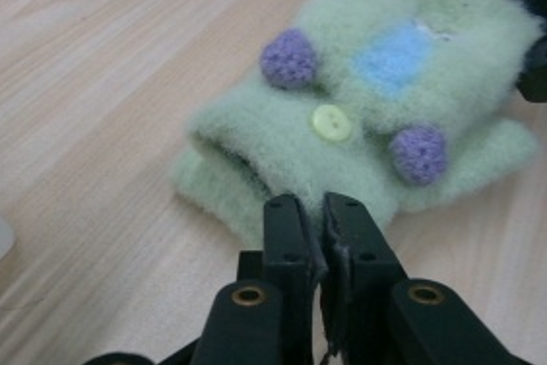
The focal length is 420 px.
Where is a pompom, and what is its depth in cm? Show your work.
Pixel: (288, 57)
Endpoints: (271, 42), (309, 81)
Size in the image = sqrt((309 - 271)**2 + (81 - 42)**2) = 54 px
True size ~ 1.3 cm
Depth = focal length * true size / size in the image = 420 * 1.3 / 54 = 10.1 cm
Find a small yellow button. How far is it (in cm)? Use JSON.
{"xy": [330, 121], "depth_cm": 9.8}
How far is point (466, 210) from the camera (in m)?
0.15
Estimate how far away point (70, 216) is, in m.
0.14
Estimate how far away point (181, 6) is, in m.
0.19
